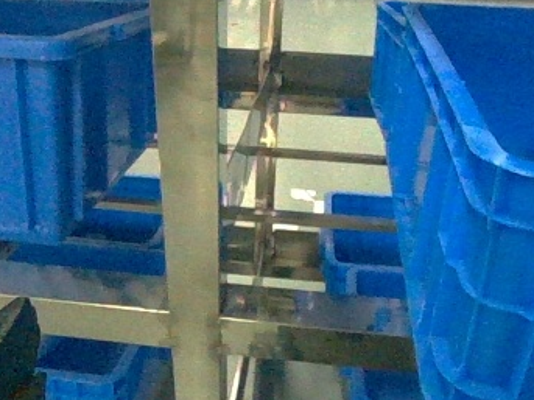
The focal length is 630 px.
> How much lateral travel brings the tool tip in line with the steel post near (186,162)?
4.7cm left
> Along the direction of approach, how far does the steel post near (186,162) lie ahead of the tips?
26.4cm
